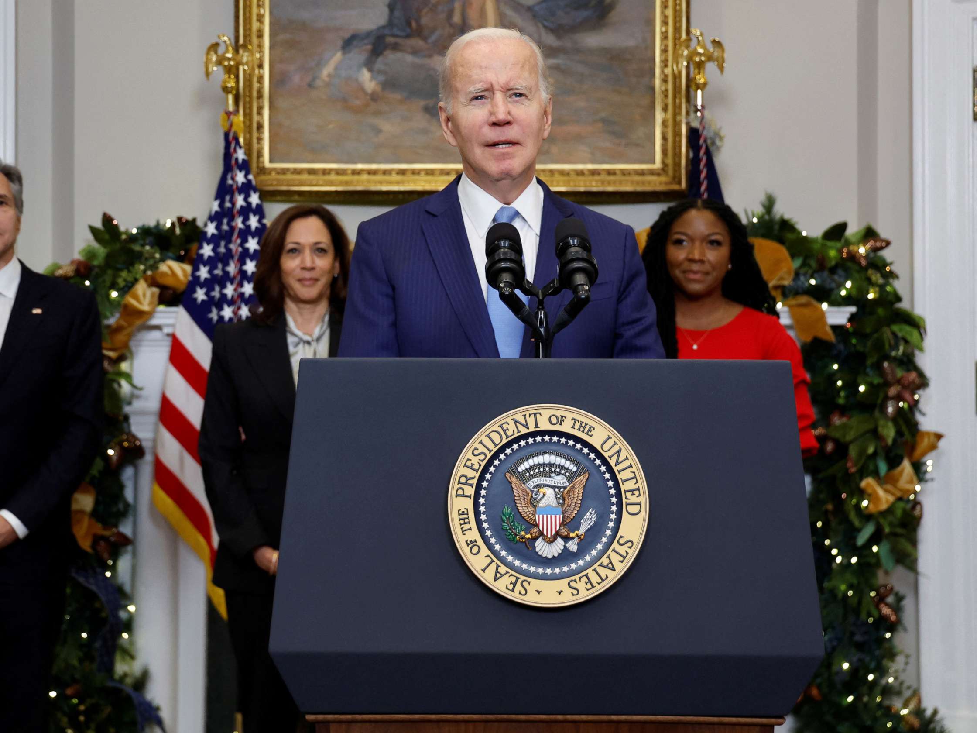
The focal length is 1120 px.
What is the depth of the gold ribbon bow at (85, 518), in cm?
395.7
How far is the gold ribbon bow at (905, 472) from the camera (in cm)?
400.4
